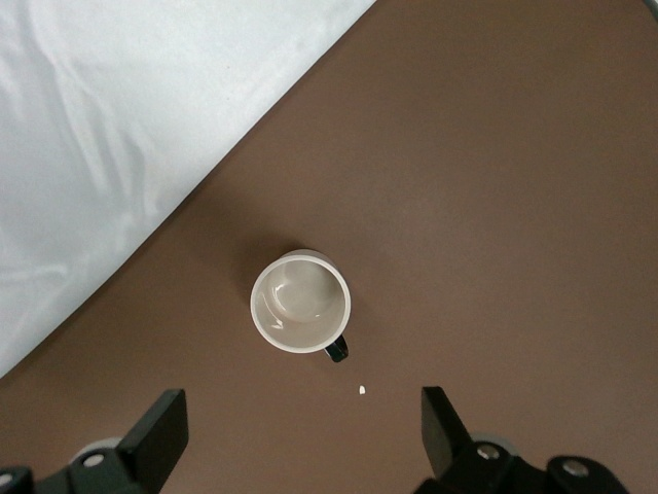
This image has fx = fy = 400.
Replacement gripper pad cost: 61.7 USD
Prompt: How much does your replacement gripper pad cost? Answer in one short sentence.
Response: The replacement gripper pad costs 61.7 USD.

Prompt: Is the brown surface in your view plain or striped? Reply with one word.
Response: Plain

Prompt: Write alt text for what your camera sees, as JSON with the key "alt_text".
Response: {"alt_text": "An empty white mug with a dark handle on a brown surface, seen from above, with white fabric in one corner and black gripper fingers at the bottom edge."}

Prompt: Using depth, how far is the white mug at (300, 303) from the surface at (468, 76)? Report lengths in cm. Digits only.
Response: 31.6

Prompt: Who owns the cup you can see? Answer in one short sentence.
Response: I can't tell from the photo who owns it.

